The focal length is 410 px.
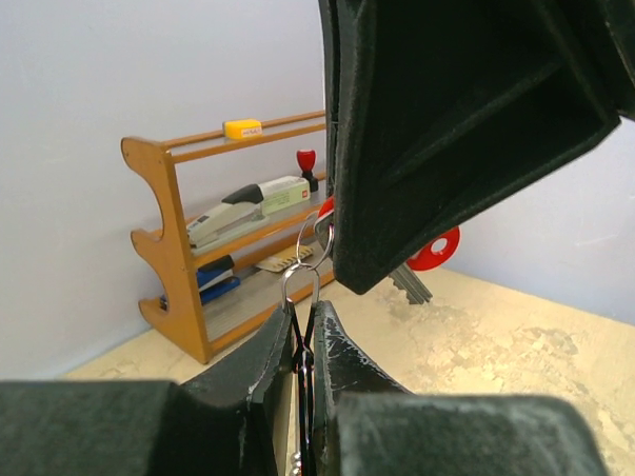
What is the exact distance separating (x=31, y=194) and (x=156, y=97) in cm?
22.1

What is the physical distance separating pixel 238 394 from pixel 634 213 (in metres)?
0.69

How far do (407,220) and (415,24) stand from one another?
4.8 cm

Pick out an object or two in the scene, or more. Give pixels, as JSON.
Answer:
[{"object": "keyring", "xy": [302, 279]}]

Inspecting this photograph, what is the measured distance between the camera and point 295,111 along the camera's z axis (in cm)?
84.1

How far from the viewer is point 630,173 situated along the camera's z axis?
56.2 cm

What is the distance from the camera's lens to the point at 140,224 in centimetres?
65.7

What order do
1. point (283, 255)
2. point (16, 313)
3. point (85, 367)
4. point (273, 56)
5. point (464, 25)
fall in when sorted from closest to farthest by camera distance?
1. point (464, 25)
2. point (16, 313)
3. point (85, 367)
4. point (273, 56)
5. point (283, 255)

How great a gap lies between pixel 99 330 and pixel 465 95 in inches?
27.21

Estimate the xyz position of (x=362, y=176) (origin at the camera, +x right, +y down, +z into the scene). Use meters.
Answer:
(0.011, -0.015, 0.101)

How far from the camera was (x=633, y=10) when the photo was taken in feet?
0.22

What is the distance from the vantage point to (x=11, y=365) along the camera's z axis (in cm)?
56.7

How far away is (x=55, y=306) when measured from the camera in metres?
0.59

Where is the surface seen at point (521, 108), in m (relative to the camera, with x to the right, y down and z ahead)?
(0.049, -0.031, 0.096)

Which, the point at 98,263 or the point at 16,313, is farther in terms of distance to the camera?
the point at 98,263

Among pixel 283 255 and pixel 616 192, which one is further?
pixel 283 255

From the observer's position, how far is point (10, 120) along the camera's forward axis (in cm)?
50.6

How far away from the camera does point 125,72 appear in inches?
23.17
